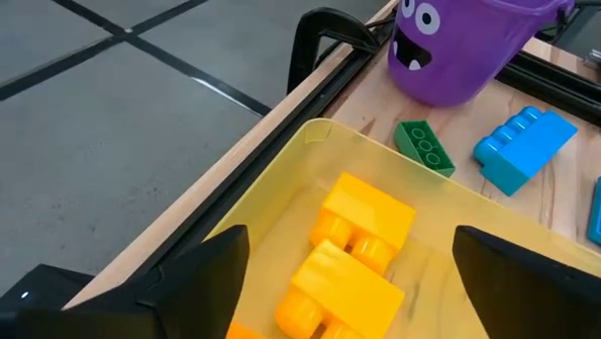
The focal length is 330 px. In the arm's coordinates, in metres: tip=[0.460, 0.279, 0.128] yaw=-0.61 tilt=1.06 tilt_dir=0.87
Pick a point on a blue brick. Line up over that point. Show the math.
Blue brick: pixel (512, 153)
Where the gripper would land: (316, 334)
Error right in the image ≈ 0.184 m
Error up in the image ≈ 0.168 m
Image right, in the arm's axes = (cos(yaw), sin(yaw)) = (cos(-0.61), sin(-0.61)) = (0.820, -0.573)
Image up, in the arm's axes = (-sin(yaw), cos(yaw)) = (0.573, 0.820)
Move = error right * image right + error up * image up = 0.184 * (0.820, -0.573) + 0.168 * (0.573, 0.820) = (0.247, 0.032) m
Target = tip + move = (0.460, 0.279) + (0.247, 0.032) = (0.707, 0.311) m
Distance to move = sqrt(0.247^2 + 0.032^2) = 0.249 m
Already lined up (within 0.02 m)? 0.249 >= 0.02, so no
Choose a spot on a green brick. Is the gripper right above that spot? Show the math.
Green brick: pixel (416, 140)
Where the gripper would land: (316, 334)
Error right in the image ≈ 0.091 m
Error up in the image ≈ 0.175 m
Image right, in the arm's axes = (cos(yaw), sin(yaw)) = (cos(-0.61), sin(-0.61)) = (0.820, -0.573)
Image up, in the arm's axes = (-sin(yaw), cos(yaw)) = (0.573, 0.820)
Move = error right * image right + error up * image up = 0.091 * (0.820, -0.573) + 0.175 * (0.573, 0.820) = (0.175, 0.091) m
Target = tip + move = (0.460, 0.279) + (0.175, 0.091) = (0.635, 0.370) m
Distance to move = sqrt(0.175^2 + 0.091^2) = 0.197 m
Lined up (within 0.02 m)? 0.197 >= 0.02, so no
